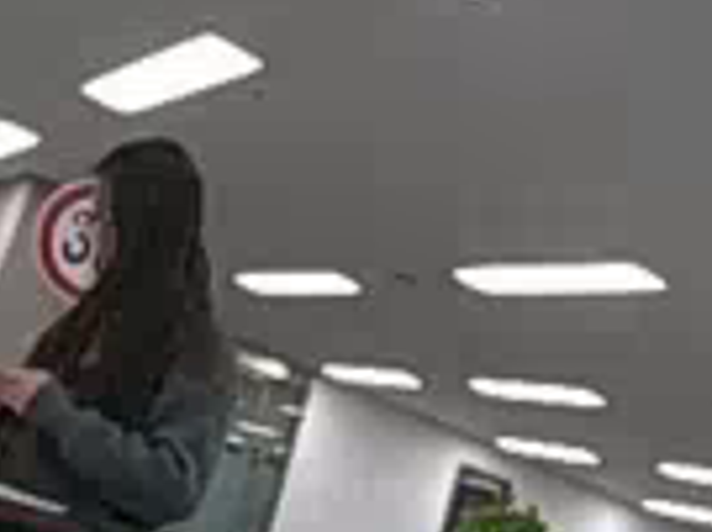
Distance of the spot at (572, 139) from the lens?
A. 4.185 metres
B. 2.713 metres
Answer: A. 4.185 metres
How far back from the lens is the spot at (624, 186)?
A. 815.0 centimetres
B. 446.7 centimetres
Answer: B. 446.7 centimetres
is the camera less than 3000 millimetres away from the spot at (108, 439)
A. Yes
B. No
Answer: A. Yes
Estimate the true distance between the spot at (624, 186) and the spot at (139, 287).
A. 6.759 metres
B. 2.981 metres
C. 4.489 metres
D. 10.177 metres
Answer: B. 2.981 metres
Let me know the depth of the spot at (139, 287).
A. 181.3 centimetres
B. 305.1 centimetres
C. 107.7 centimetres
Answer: A. 181.3 centimetres
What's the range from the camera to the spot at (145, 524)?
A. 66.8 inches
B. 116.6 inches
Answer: A. 66.8 inches
